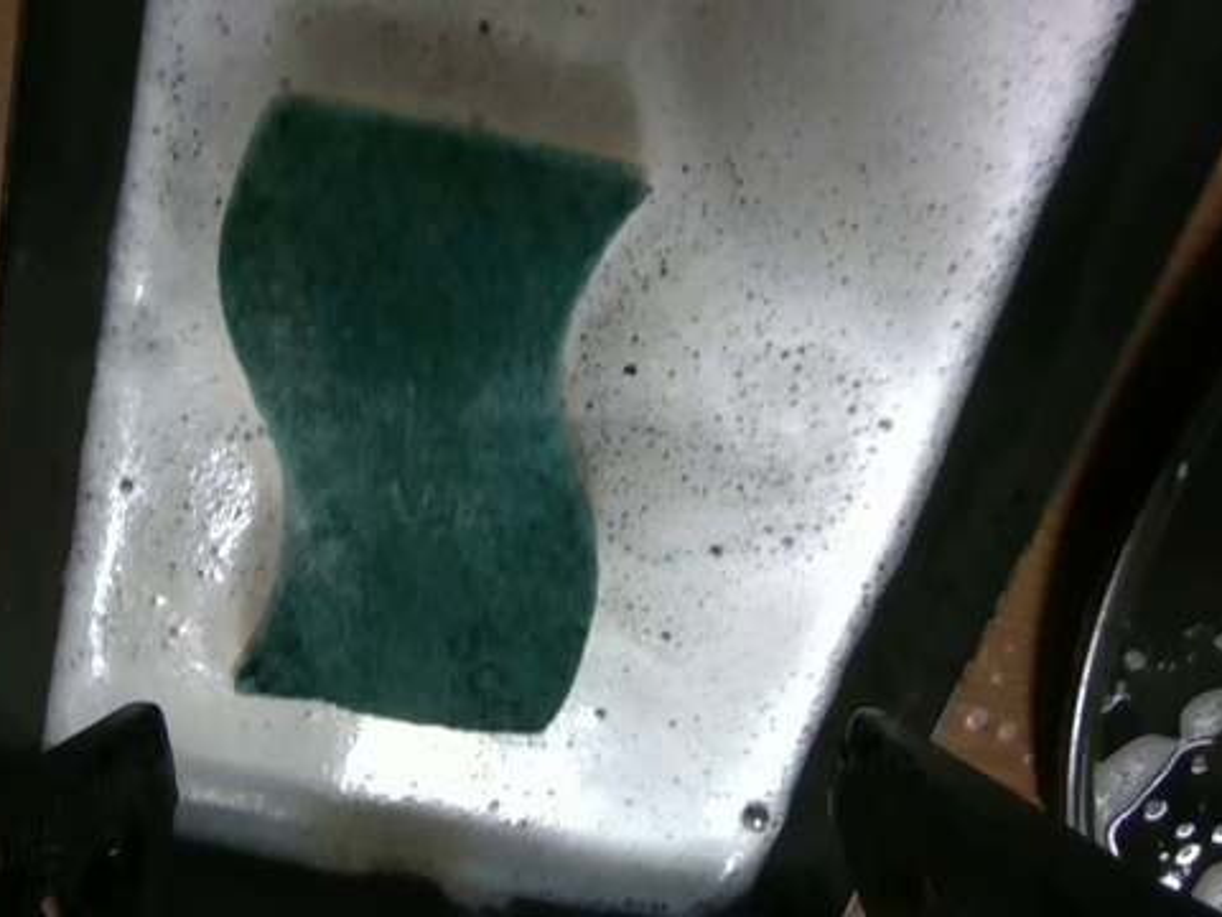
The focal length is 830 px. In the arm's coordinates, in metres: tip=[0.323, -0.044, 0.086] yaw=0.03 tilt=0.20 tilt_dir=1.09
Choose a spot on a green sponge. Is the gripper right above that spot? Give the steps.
Green sponge: at (426, 436)
Where the gripper would land: (463, 505)
Error right in the image ~ -0.008 m
Error up in the image ~ 0.015 m
Image right, in the arm's axes = (cos(yaw), sin(yaw)) = (cos(0.03), sin(0.03)) = (1.000, 0.030)
Image up, in the arm's axes = (-sin(yaw), cos(yaw)) = (-0.030, 1.000)
Move = error right * image right + error up * image up = -0.008 * (1.000, 0.030) + 0.015 * (-0.030, 1.000) = (-0.008, 0.015) m
Goal = tip + move = (0.323, -0.044) + (-0.008, 0.015) = (0.315, -0.029) m
Distance to move = sqrt((-0.008)**2 + 0.015**2) = 0.017 m
Lined up (within 0.02 m)? 0.017 < 0.02, so yes
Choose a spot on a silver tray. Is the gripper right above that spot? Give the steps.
Silver tray: at (805, 383)
Where the gripper would land: (463, 505)
Error right in the image ~ 0.073 m
Error up in the image ~ 0.026 m
Image right, in the arm's axes = (cos(yaw), sin(yaw)) = (cos(0.03), sin(0.03)) = (1.000, 0.030)
Image up, in the arm's axes = (-sin(yaw), cos(yaw)) = (-0.030, 1.000)
Move = error right * image right + error up * image up = 0.073 * (1.000, 0.030) + 0.026 * (-0.030, 1.000) = (0.072, 0.028) m
Goal = tip + move = (0.323, -0.044) + (0.072, 0.028) = (0.395, -0.016) m
Distance to move = sqrt(0.072**2 + 0.028**2) = 0.077 m
Lined up (within 0.02 m)? 0.077 >= 0.02, so no
